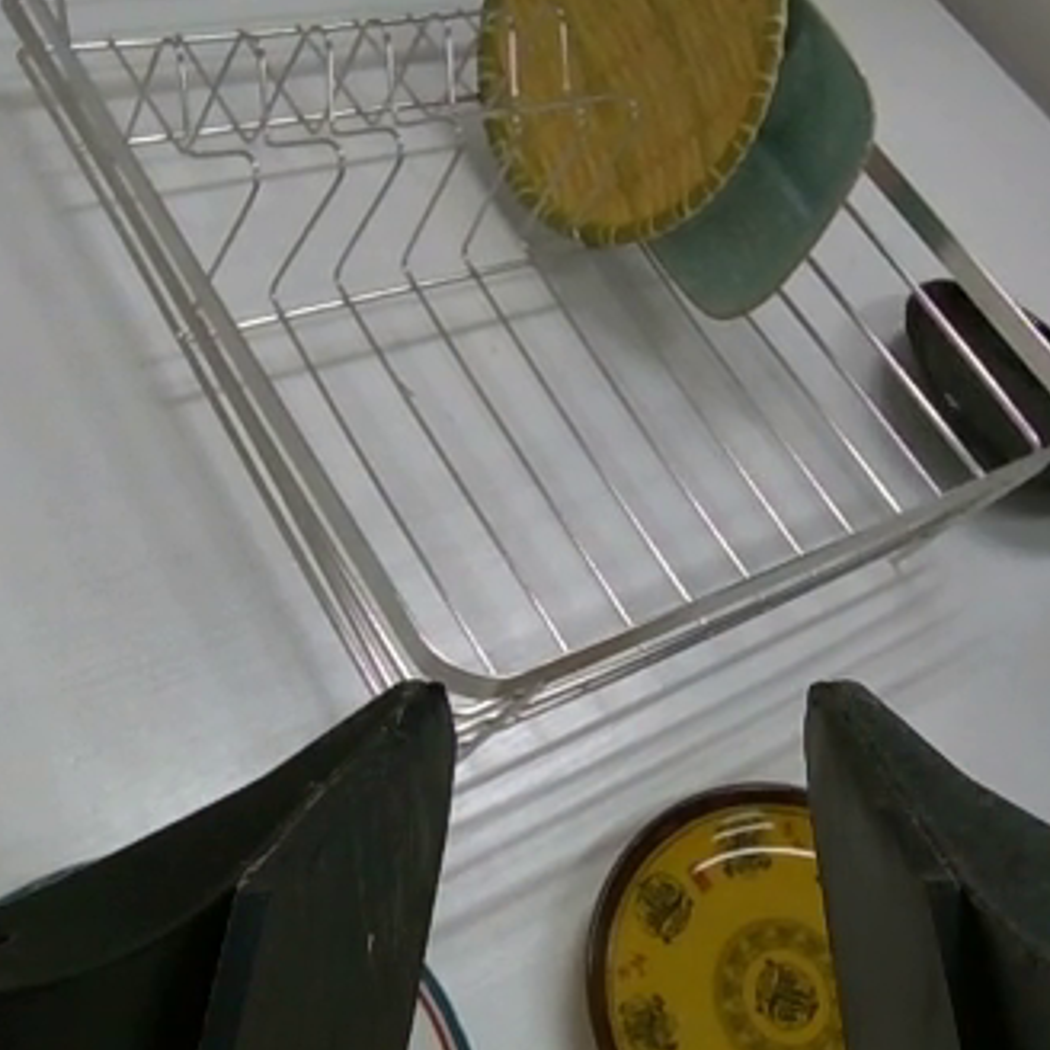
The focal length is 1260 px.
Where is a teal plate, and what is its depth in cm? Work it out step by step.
Position in the image: (744, 244)
Edge pixels: (702, 308), (844, 46)
Apparent span = √((844 - 702)² + (308 - 46)²) = 298 px
Physical span ≈ 12.4 cm
Distance = focal length × physical span / apparent span = 1260 × 12.4 / 298 = 52.4 cm
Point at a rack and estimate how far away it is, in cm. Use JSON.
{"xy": [529, 472], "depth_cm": 52.9}
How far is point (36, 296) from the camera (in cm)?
49.3
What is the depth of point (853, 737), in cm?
11.9
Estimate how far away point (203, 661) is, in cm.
43.5
